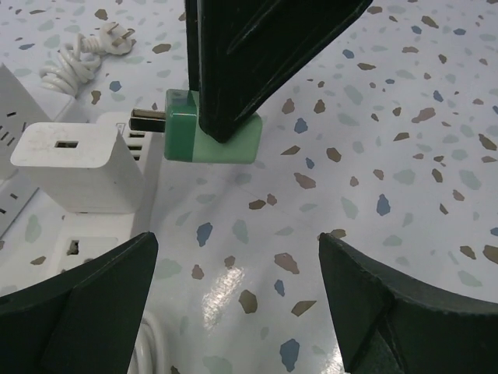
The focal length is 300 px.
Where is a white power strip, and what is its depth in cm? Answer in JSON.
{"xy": [89, 235], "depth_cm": 20.0}
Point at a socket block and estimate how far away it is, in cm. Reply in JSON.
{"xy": [187, 144], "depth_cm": 13.7}
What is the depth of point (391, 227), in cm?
23.8
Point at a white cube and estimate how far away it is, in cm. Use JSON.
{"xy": [83, 165], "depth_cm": 16.0}
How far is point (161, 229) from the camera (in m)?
0.23
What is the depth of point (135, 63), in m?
0.33
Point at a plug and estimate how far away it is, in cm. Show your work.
Pixel: (117, 42)
Endpoints: (100, 37), (132, 39)
Size in the image = √((132 − 100)² + (39 − 37)²) = 32 px
Physical size ≈ 3.3 cm
Distance = focal length × physical size / size in the image = 300 × 3.3 / 32 = 30.9 cm
